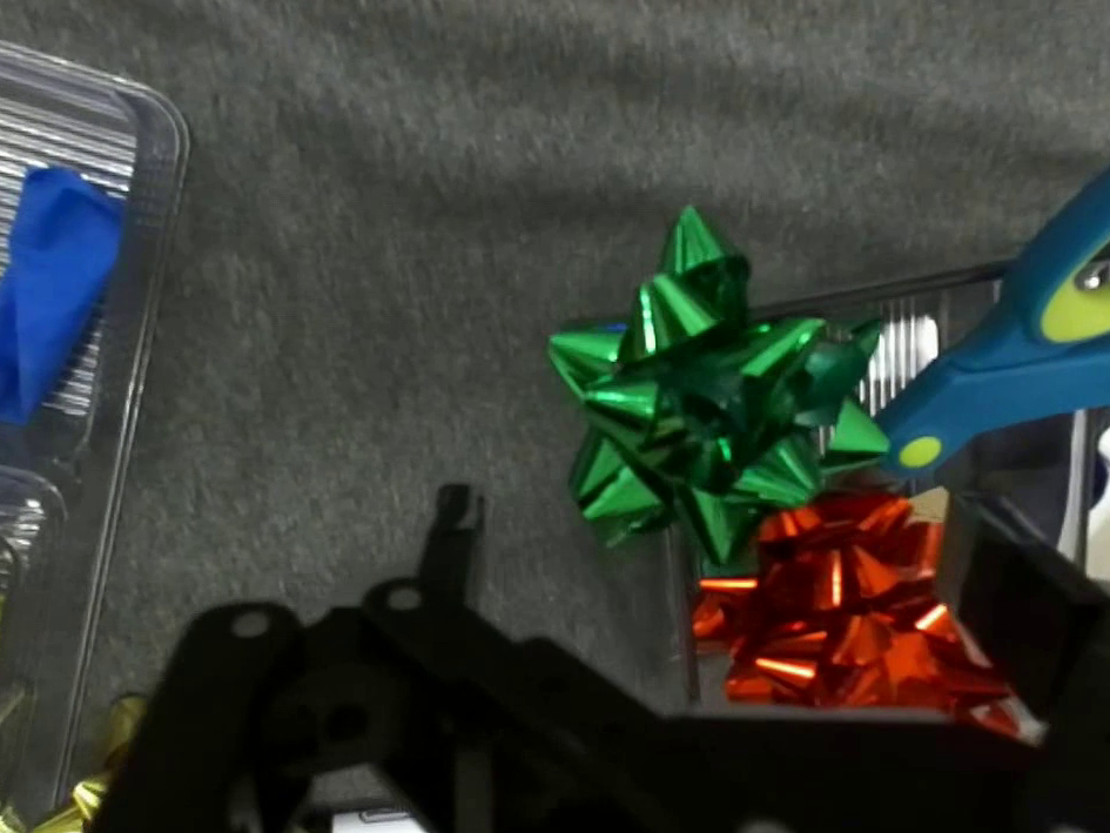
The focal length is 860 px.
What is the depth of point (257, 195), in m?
0.20
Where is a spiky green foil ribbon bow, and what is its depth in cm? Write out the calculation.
Pixel: (714, 391)
Edges: (589, 518), (798, 319)
Span in the image = √((798 - 589)² + (518 - 319)²) = 289 px
Actual span ≈ 5.4 cm
Distance from the camera = focal length · actual span / span in the image = 860 · 5.4 / 289 = 16.1 cm
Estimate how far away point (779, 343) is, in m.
0.16
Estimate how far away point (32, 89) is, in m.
0.18
